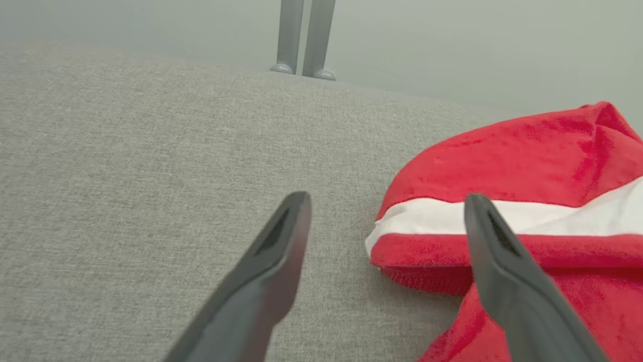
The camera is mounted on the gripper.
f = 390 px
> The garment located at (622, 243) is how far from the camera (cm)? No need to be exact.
14 cm
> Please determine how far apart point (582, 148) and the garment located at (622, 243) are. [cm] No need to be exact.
8 cm
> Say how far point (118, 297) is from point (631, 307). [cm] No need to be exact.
21 cm
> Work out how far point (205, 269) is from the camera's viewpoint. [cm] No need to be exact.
20 cm
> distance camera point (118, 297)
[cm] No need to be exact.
18 cm
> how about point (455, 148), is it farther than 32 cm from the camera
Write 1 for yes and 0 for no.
0
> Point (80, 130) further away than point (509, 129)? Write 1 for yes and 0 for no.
1
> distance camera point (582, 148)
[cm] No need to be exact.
20 cm
